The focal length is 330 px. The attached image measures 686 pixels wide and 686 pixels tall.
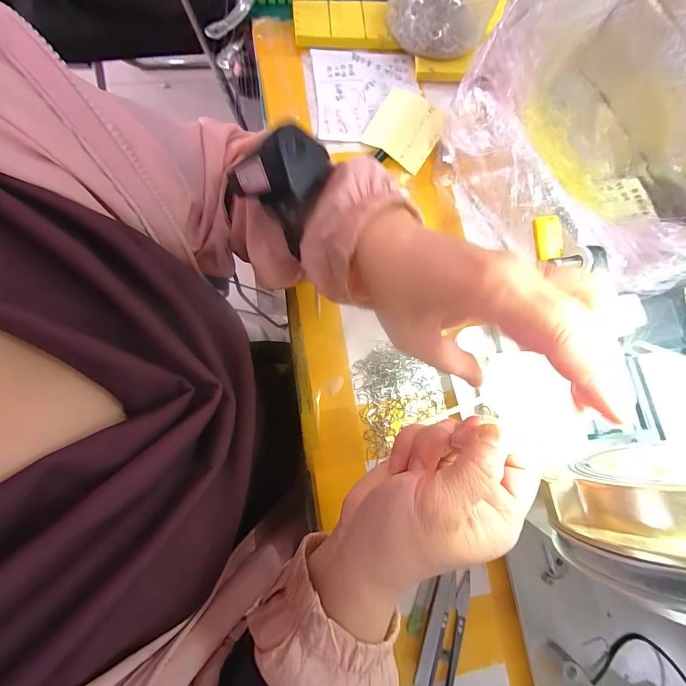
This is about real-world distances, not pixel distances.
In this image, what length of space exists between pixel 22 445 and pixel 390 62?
1.623 ft

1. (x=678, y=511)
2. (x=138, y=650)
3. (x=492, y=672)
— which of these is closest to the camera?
(x=678, y=511)

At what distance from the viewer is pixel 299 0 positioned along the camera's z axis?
0.40 meters

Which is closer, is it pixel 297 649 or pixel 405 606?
pixel 297 649

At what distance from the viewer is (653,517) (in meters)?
0.14

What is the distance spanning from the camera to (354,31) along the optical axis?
1.283ft

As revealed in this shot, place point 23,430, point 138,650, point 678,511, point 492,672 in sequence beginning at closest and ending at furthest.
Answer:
point 678,511
point 23,430
point 138,650
point 492,672

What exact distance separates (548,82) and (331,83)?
0.23 m

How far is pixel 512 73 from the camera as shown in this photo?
264 millimetres

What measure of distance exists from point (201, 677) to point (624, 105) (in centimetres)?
56.6

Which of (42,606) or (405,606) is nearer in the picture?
(42,606)

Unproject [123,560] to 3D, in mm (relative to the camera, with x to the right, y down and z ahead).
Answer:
(-109, 107, 164)

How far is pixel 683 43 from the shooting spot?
0.27 meters

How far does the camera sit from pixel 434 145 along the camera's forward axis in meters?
0.36

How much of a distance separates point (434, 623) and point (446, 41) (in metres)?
0.57

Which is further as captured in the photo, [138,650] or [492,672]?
[492,672]

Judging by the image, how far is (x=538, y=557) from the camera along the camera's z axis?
0.27 meters

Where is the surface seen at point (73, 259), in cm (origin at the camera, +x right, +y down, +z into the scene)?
(-12.9, -4.0, 15.9)

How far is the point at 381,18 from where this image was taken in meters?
0.40

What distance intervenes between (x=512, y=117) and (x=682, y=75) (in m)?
0.15

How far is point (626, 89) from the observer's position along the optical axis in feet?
1.03

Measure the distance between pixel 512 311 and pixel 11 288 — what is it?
22.1 cm

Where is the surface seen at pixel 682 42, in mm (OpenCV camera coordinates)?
(277, -245, 271)
